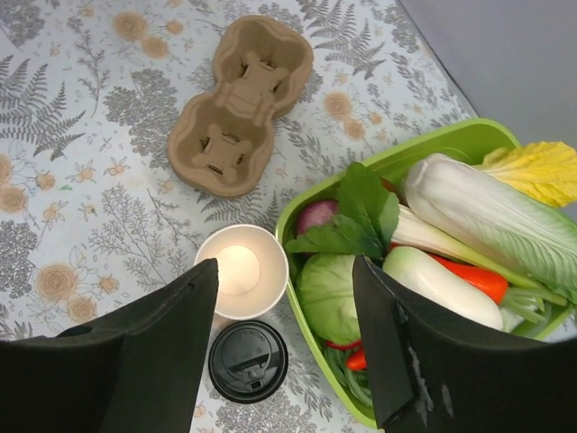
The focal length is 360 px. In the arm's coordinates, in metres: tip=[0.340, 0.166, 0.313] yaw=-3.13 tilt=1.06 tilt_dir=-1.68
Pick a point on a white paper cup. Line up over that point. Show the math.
White paper cup: at (249, 254)
Going straight down, the gripper lands at: (242, 276)
Offset right in the picture ≈ 0.006 m
Offset up in the picture ≈ 0.021 m
Picture right, in the arm's axes = (cos(yaw), sin(yaw)) = (cos(-3.13), sin(-3.13)) = (-1.000, -0.012)
Picture up, in the arm's axes = (-sin(yaw), cos(yaw)) = (0.012, -1.000)
Move = offset right · picture right + offset up · picture up = 0.006 · (-1.000, -0.012) + 0.021 · (0.012, -1.000) = (-0.006, -0.021) m
Target = tip + move = (0.340, 0.166) + (-0.006, -0.021) = (0.334, 0.145) m
Distance to move = √((-0.006)² + (-0.021)²) = 0.022 m
Lined up before the move (within 0.02 m)? 0.022 ≥ 0.02, so no
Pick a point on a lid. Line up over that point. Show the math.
Lid: at (249, 355)
Going straight down, the gripper lands at: (242, 276)
Offset right in the picture ≈ 0.017 m
Offset up in the picture ≈ -0.093 m
Picture right, in the arm's axes = (cos(yaw), sin(yaw)) = (cos(-3.13), sin(-3.13)) = (-1.000, -0.012)
Picture up, in the arm's axes = (-sin(yaw), cos(yaw)) = (0.012, -1.000)
Move = offset right · picture right + offset up · picture up = 0.017 · (-1.000, -0.012) + (-0.093) · (0.012, -1.000) = (-0.018, 0.093) m
Target = tip + move = (0.340, 0.166) + (-0.018, 0.093) = (0.322, 0.259) m
Distance to move = √((-0.018)² + 0.093²) = 0.095 m
Lined up before the move (within 0.02 m)? 0.095 ≥ 0.02, so no
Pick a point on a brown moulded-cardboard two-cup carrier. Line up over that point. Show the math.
Brown moulded-cardboard two-cup carrier: at (221, 139)
Going straight down, the gripper lands at: (242, 276)
Offset right in the picture ≈ -0.025 m
Offset up in the picture ≈ 0.162 m
Picture right, in the arm's axes = (cos(yaw), sin(yaw)) = (cos(-3.13), sin(-3.13)) = (-1.000, -0.012)
Picture up, in the arm's axes = (-sin(yaw), cos(yaw)) = (0.012, -1.000)
Move = offset right · picture right + offset up · picture up = -0.025 · (-1.000, -0.012) + 0.162 · (0.012, -1.000) = (0.027, -0.162) m
Target = tip + move = (0.340, 0.166) + (0.027, -0.162) = (0.367, 0.004) m
Distance to move = √(0.027² + (-0.162)²) = 0.164 m
Lined up before the move (within 0.02 m)? 0.164 ≥ 0.02, so no
